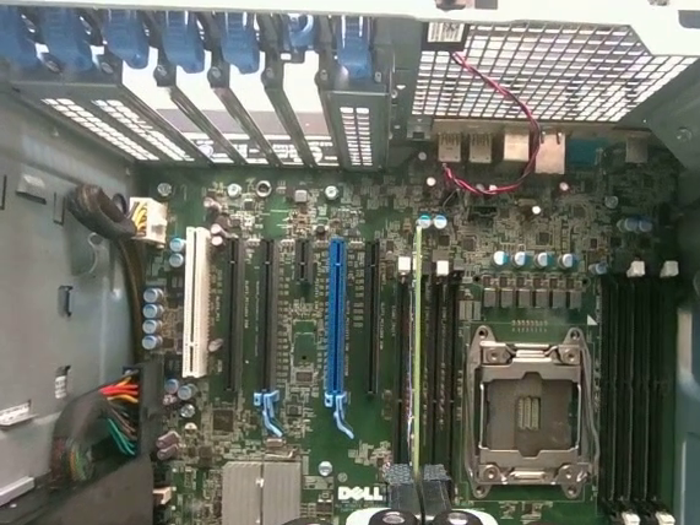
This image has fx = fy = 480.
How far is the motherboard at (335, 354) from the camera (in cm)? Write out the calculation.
Physical size ≈ 26.7 cm
Edges: (160, 355), (601, 354)
Size in the image = √((601 − 160)² + (355 − 354)²) = 441 px
Depth = focal length × physical size / size in the image = 480 × 26.7 / 441 = 29.1 cm
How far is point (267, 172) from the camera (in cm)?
29.2
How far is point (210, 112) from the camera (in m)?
0.210
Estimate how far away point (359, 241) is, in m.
0.292
